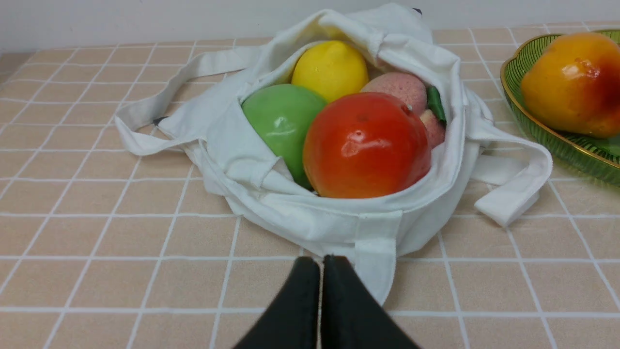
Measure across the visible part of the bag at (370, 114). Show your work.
Physical size: about 17.9 cm
Endpoints: (255, 223), (442, 48)
Size in pixels = sqrt((442 - 255)^2 + (223 - 48)^2) = 256 px
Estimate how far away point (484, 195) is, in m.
0.333
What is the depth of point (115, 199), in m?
0.344
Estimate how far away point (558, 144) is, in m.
0.333
